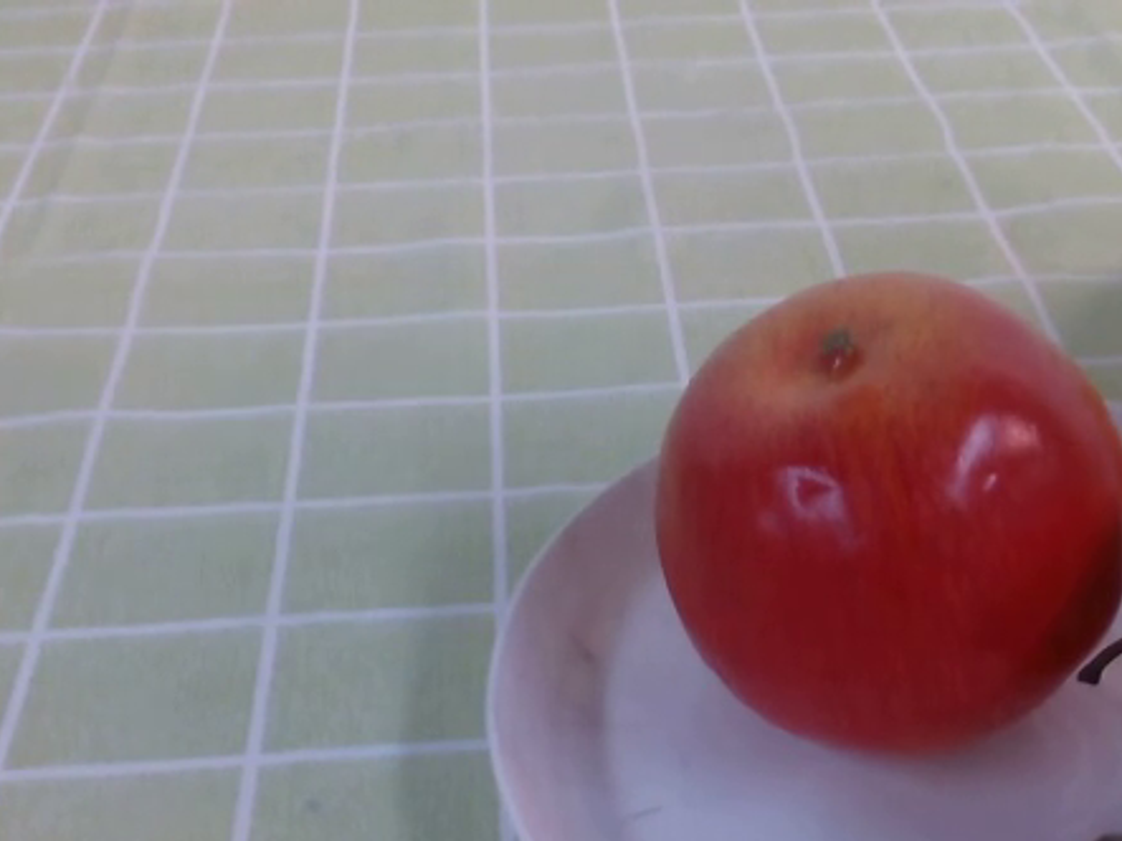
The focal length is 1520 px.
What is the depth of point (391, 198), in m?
0.46
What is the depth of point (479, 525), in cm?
34.2
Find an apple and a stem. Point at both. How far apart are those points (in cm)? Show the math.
Apple: pixel (892, 500), depth ≈ 22.7 cm
Stem: pixel (1118, 647), depth ≈ 24.8 cm
Offset across the image ≈ 4.6 cm
Depth offset = 24.8 - 22.7 = 2.1 cm
Total distance = √(offset across the image² + depth offset²) = √(4.6² + 2.1²) = 5.1 cm
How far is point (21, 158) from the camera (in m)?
0.49
